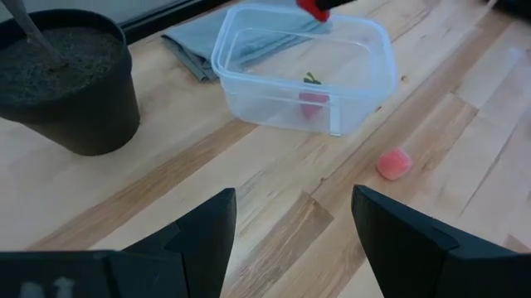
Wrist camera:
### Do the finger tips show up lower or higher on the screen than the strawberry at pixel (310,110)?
The finger tips are lower in the image.

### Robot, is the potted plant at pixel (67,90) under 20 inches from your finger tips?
yep

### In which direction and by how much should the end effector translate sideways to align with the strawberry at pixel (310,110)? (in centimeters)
It's 3.2 centimeters right.

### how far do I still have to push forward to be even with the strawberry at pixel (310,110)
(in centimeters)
That'd be 17.1 centimeters.

